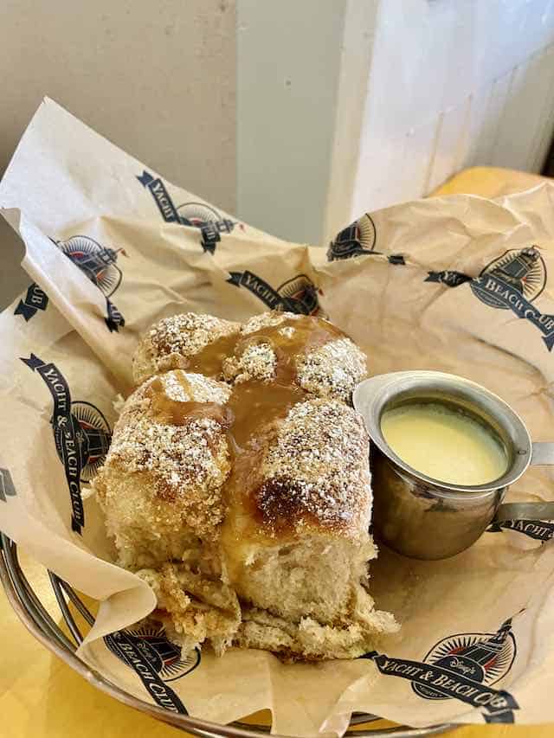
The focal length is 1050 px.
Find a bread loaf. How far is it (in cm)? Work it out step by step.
Pixel: (248, 486)
Edges: (211, 317), (284, 657)
Span in the image = √((284 - 211)² + (657 - 317)²) = 348 px
Actual span ≈ 11.5 cm
Depth = focal length · actual span / span in the image = 1050 · 11.5 / 348 = 34.7 cm
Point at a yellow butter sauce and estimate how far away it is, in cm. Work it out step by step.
Pixel: (444, 444)
Edges: (382, 418), (505, 469)
Span in the image = √((505 - 382)² + (469 - 418)²) = 133 px
Actual span ≈ 4.9 cm
Depth = focal length · actual span / span in the image = 1050 · 4.9 / 133 = 38.7 cm
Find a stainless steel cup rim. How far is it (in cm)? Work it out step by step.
Pixel: (460, 396)
Edges: (358, 384), (530, 455)
Span in the image = √((530 - 358)² + (455 - 384)²) = 186 px
Actual span ≈ 6.8 cm
Depth = focal length · actual span / span in the image = 1050 · 6.8 / 186 = 38.4 cm
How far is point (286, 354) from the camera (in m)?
0.38
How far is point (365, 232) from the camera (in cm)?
44.0
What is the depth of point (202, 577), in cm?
35.3
